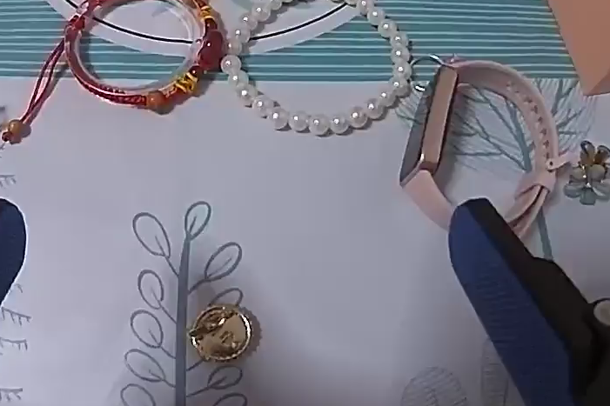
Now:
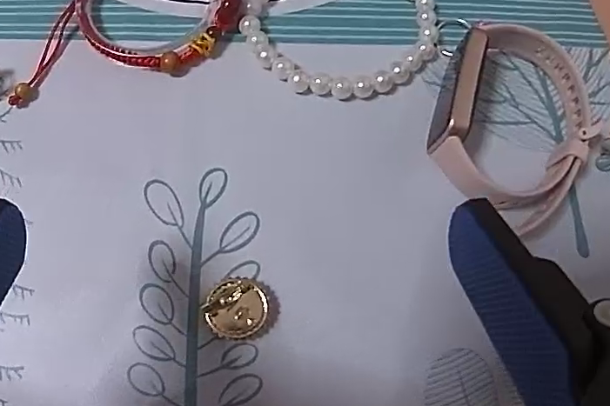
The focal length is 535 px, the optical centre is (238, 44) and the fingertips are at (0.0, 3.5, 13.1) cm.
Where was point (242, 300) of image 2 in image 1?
[226, 325]
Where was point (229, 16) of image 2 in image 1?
[211, 55]
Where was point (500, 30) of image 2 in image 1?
[471, 66]
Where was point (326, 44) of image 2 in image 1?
[304, 82]
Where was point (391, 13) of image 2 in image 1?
[366, 50]
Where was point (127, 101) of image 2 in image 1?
[115, 138]
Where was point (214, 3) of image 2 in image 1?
[197, 42]
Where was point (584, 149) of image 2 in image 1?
[551, 178]
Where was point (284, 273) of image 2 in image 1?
[266, 299]
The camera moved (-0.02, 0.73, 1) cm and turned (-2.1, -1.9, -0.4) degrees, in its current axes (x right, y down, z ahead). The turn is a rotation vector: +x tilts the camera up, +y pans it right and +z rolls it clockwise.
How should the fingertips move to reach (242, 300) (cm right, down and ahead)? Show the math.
Same point in image 1: (226, 325)
Lens distortion: too large to triangulate
Depth by eye ≈ 14.5 cm
Right of the camera ≈ 0.1 cm
Down from the camera ≈ 7.5 cm
Offset = (right, down, depth) - fingertips = (0.1, 7.5, 14.5) - (0.0, 3.5, 13.1) = (0.1, 4.0, 1.4) cm
Between the fingers? no
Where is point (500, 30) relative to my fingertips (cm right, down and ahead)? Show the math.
Same point in image 1: (471, 66)
Lens distortion: too large to triangulate
Depth by eye ≈ 17.5 cm
Right of the camera ≈ 9.4 cm
Down from the camera ≈ -0.5 cm
Offset = (right, down, depth) - fingertips = (9.4, -0.5, 17.5) - (0.0, 3.5, 13.1) = (9.4, -4.0, 4.4) cm
Between the fingers? no
